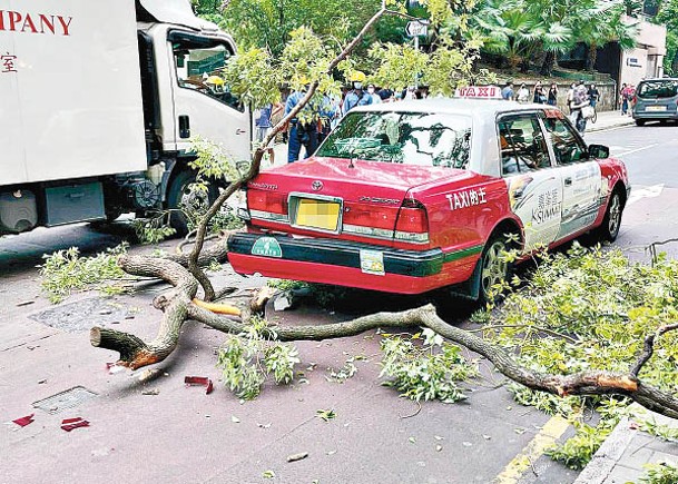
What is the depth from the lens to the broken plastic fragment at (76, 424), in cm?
426.2
